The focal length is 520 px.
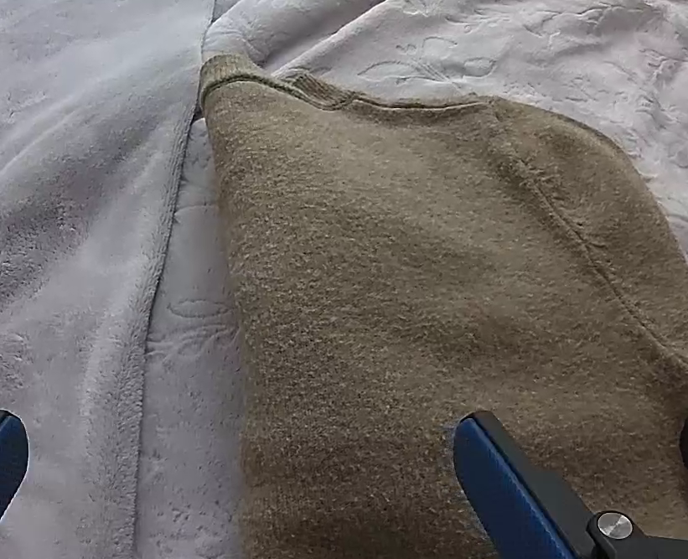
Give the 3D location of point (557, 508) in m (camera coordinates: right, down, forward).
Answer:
(0.040, 0.040, 0.081)

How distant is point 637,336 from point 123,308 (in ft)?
0.729

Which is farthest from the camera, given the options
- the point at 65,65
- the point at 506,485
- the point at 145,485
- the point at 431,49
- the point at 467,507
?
the point at 431,49

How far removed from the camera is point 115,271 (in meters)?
0.222

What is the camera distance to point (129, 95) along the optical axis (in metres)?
0.270

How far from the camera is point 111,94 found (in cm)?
27.0

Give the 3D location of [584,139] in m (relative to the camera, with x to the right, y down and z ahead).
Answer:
(0.132, -0.072, 0.249)

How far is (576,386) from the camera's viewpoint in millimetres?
185

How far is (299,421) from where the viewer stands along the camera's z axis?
0.509 feet

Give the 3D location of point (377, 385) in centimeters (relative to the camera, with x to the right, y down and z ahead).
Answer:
(1.1, 3.4, 16.5)

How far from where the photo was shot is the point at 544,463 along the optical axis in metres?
0.166

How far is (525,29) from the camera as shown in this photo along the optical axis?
368mm

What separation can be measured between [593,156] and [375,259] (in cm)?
14.2

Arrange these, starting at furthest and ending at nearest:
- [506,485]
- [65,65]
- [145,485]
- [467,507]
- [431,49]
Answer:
[431,49]
[65,65]
[145,485]
[467,507]
[506,485]

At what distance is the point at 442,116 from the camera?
26.7 centimetres

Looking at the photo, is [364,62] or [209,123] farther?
[364,62]

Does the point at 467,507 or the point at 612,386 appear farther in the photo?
the point at 612,386

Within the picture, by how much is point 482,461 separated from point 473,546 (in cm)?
6.6

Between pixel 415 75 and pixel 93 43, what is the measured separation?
221 millimetres

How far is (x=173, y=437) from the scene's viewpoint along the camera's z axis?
193 mm

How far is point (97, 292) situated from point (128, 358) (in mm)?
42

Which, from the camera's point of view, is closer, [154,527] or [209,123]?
[154,527]

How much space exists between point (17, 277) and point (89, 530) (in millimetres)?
127
